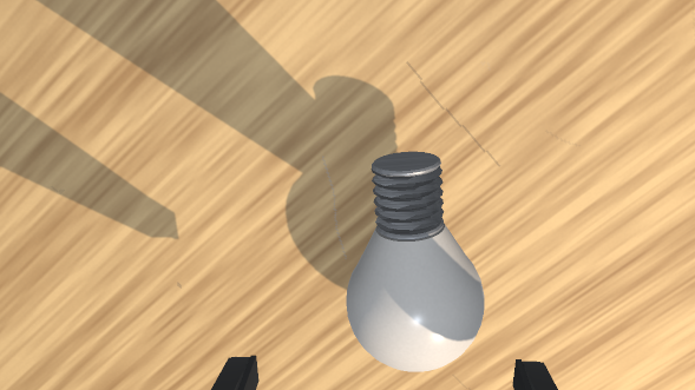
Query: Does the TCP fall short of the point at (343, 277) after 2 centimeters along its heading?
[A] Yes [B] No
Result: A
Query: Distance and direction, both horizontal and vertical, from the gripper's aim to the bulb?
[A] 0.6 centimeters right / 2.2 centimeters down [B] 0.6 centimeters right / 2.2 centimeters up
Result: B
Query: Give the along-axis distance from the fingertip plane to the point at (413, 60).
[A] 2.0 centimeters [B] 3.7 centimeters
Result: B
Query: to get to the point at (582, 66), which way does the gripper go and how far on each axis
[A] 4.9 centimeters right / 6.5 centimeters up / 3.8 centimeters forward [B] 4.9 centimeters right / 6.5 centimeters down / 3.8 centimeters forward [C] 4.9 centimeters left / 6.5 centimeters down / 3.8 centimeters forward [D] 4.9 centimeters left / 6.5 centimeters up / 3.8 centimeters forward
Result: A
Query: How far does the hand need to go straight ahead to be even with the bulb?
Result: 0.7 centimeters
Query: Need to align with the point at (343, 277): what's my horizontal and vertical correction?
Result: 1.2 centimeters left / 0.5 centimeters up
Query: in the cam frame, jaws up or down toward the point at (413, 60)
[A] up [B] down
Result: A
